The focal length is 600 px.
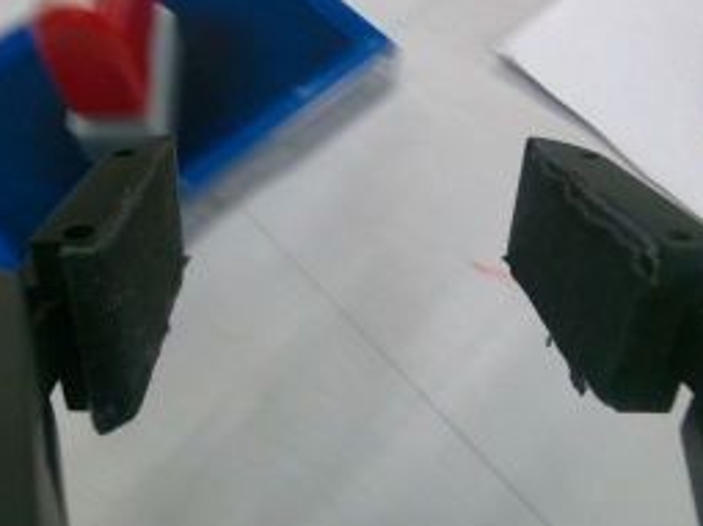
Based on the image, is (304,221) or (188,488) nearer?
(188,488)

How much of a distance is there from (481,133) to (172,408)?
12.4cm

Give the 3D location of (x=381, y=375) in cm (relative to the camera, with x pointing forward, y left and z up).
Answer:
(16.2, -0.8, -3.0)

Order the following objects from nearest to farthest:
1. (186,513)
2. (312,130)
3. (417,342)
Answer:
1. (186,513)
2. (417,342)
3. (312,130)

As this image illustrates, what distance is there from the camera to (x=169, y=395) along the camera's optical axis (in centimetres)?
15.5

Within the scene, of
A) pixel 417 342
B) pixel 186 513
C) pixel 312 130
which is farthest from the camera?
pixel 312 130

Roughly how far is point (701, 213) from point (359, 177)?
0.103 meters

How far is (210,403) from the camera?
0.510 ft

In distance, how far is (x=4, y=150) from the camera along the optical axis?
0.162 m

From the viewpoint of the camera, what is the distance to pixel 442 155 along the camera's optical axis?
189 millimetres

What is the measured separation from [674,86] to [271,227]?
0.141 meters

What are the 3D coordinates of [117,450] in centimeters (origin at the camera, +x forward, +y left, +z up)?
(14.9, 5.9, -4.7)

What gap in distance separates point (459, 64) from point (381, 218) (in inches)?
2.55

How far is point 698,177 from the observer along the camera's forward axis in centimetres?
19.0

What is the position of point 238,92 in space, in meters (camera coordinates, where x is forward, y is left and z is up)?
(0.175, 0.034, 0.051)

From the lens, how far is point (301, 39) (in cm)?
18.3

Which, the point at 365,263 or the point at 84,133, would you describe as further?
the point at 365,263

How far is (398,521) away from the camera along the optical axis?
0.488 ft

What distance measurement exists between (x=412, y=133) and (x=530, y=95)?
0.043 meters

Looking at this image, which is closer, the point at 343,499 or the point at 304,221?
the point at 343,499

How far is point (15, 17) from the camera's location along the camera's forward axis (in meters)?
0.196

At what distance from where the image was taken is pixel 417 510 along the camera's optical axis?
0.493 ft

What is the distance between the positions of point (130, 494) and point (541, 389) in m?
0.109
